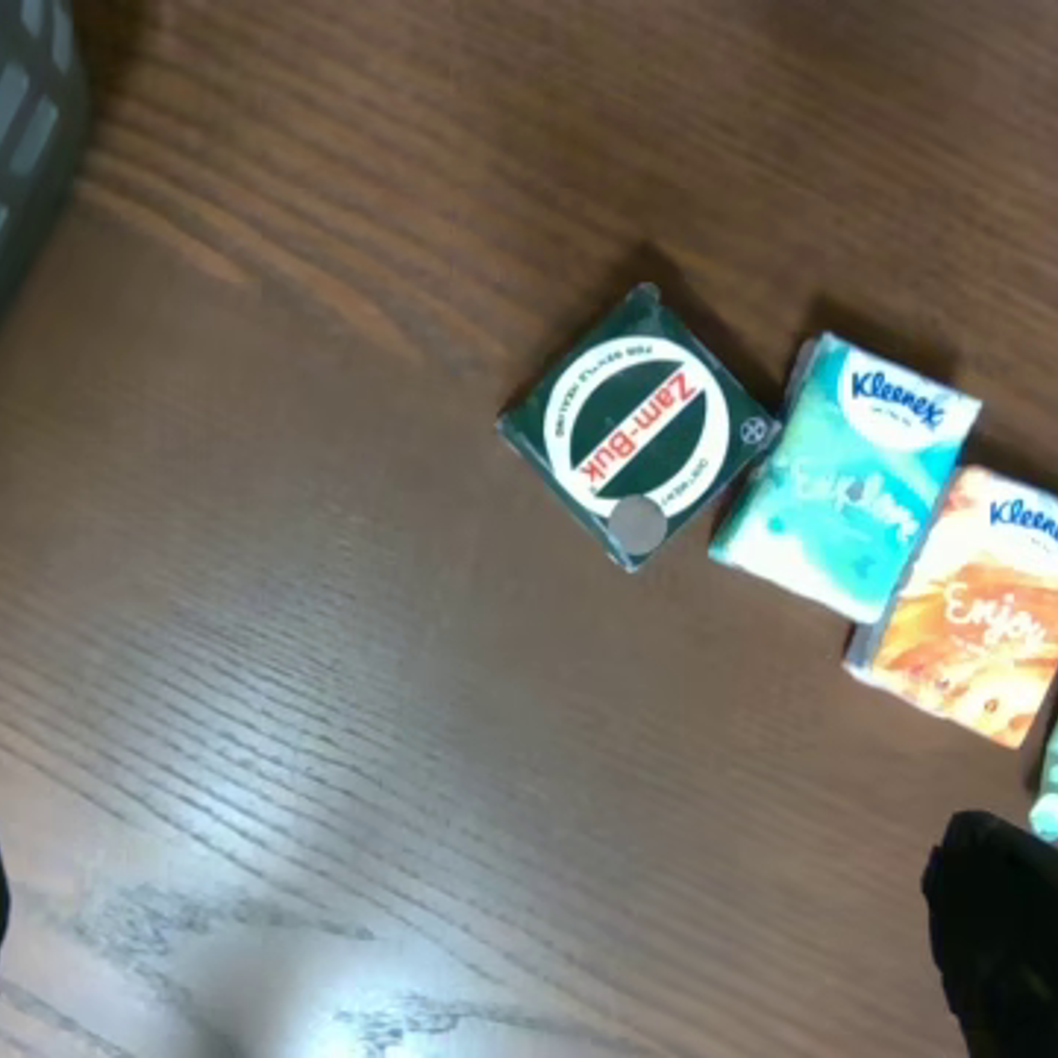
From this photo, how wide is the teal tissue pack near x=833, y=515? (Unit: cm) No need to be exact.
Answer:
5cm.
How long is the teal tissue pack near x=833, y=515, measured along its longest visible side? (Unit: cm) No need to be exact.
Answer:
7cm.
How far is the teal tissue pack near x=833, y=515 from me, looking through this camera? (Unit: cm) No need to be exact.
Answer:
28cm.
